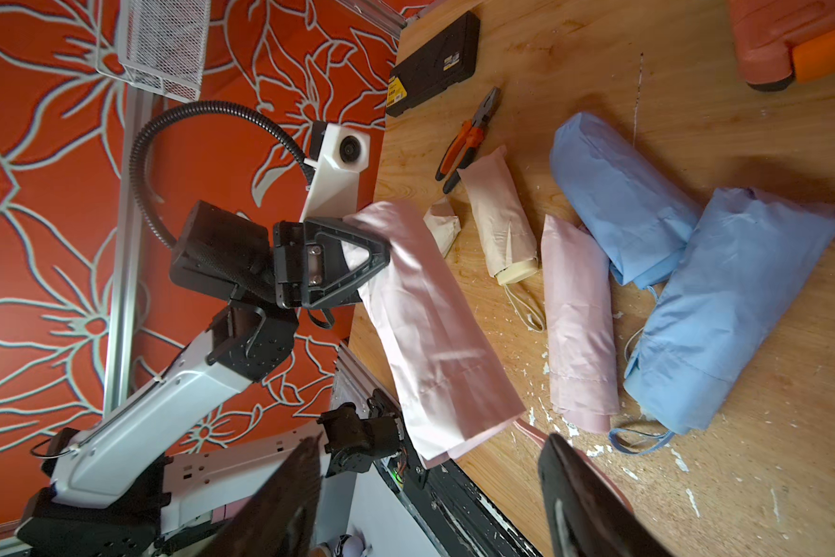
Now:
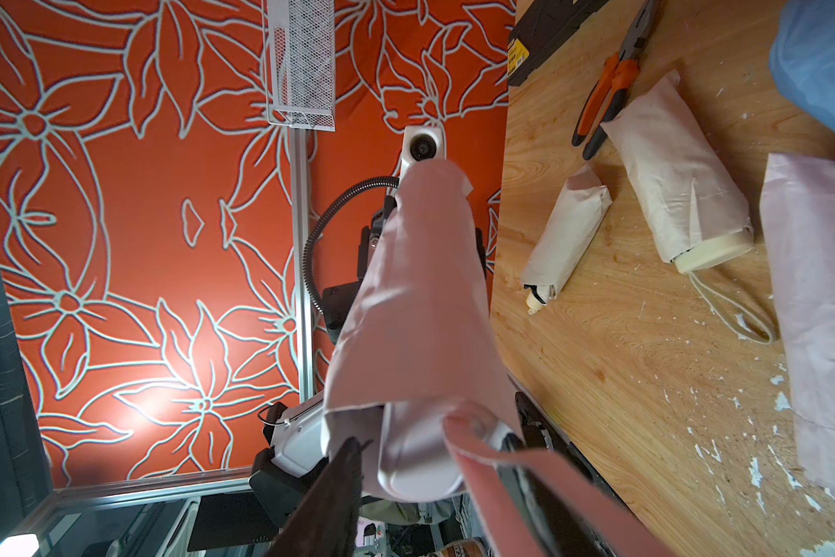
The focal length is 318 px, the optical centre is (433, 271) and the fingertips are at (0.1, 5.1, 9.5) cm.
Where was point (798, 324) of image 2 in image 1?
[553, 316]
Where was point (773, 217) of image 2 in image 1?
[546, 252]
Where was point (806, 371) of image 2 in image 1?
[555, 344]
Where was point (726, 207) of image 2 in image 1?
[525, 243]
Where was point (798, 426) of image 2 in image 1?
[551, 379]
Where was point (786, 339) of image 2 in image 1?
[548, 327]
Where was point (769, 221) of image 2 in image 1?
[544, 255]
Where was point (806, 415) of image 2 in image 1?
[554, 371]
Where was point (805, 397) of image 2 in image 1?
[554, 360]
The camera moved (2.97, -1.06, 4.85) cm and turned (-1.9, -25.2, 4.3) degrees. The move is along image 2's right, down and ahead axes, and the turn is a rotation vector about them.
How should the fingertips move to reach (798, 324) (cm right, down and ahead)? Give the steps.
Same point in image 1: (553, 316)
Lens distortion: small
With the camera's turn undone = (553, 316) rotated by (1.9, 25.2, -4.3) degrees = (764, 300)
Parallax in x = 764 - 798 = -34 px
Pixels from centre = 764 - 433 = 331 px
Depth = (focal length * move right - pixels from centre * move ahead) / parallax = (318 * 2.97 - 331 * 4.85) / (-34) = (944.46 - 1605.35) / (-34) = -660.89 / (-34) = 19.4 cm
Right of the camera: about 22.4 cm
Down from the camera: about 3.0 cm
From the fingertips = (right, down, depth) - fingertips = (22.4, 3.0, 19.4) - (0.1, 5.1, 9.5) = (22.3, -2.1, 9.9) cm
Is that point where the fingertips would close? no
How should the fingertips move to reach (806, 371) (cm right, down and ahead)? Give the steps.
Same point in image 1: (555, 344)
Lens distortion: small
With the camera's turn undone = (555, 344) rotated by (1.9, 25.2, -4.3) degrees = (770, 337)
Parallax in x = 770 - 806 = -36 px
Pixels from centre = 770 - 433 = 337 px
Depth = (focal length * move right - pixels from centre * move ahead) / parallax = (318 * 2.97 - 337 * 4.85) / (-36) = (944.46 - 1634.45) / (-36) = -689.99 / (-36) = 19.2 cm
Right of the camera: about 22.6 cm
Down from the camera: about 5.6 cm
From the fingertips = (right, down, depth) - fingertips = (22.6, 5.6, 19.2) - (0.1, 5.1, 9.5) = (22.5, 0.5, 9.7) cm
Is that point where the fingertips would close? no
